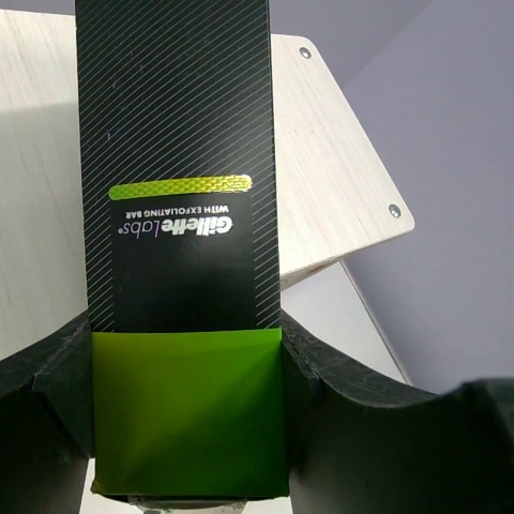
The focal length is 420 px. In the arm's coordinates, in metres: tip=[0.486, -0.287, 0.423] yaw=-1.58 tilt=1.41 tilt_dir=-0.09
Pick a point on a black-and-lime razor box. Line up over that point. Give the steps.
Black-and-lime razor box: at (176, 85)
Where the gripper would land: (187, 308)
Error right in the picture ≈ -0.027 m
Error up in the picture ≈ 0.042 m
Picture right, in the arm's axes = (cos(yaw), sin(yaw)) = (cos(-1.58), sin(-1.58)) = (-0.009, -1.000)
Picture up, in the arm's axes = (-sin(yaw), cos(yaw)) = (1.000, -0.009)
Move = error right × picture right + error up × picture up = -0.027 × (-0.009, -1.000) + 0.042 × (1.000, -0.009) = (0.042, 0.027) m
Target = tip + move = (0.486, -0.287) + (0.042, 0.027) = (0.528, -0.260) m
Length of the move = √(0.042² + 0.027²) = 0.050 m
Lined up before moving (within 0.02 m)? 0.050 ≥ 0.02, so no
